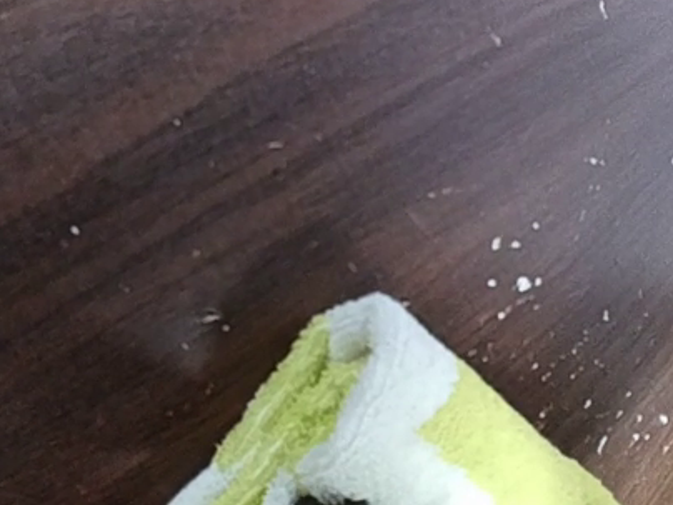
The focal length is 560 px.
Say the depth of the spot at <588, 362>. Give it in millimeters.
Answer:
165
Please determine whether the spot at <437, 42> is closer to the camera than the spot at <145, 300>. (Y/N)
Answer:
N
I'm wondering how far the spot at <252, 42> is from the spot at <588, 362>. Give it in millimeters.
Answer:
137
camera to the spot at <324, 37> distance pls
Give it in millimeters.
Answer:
114
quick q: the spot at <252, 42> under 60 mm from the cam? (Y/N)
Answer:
N
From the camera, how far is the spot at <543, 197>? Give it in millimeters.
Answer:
150
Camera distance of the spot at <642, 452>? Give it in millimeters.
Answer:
189
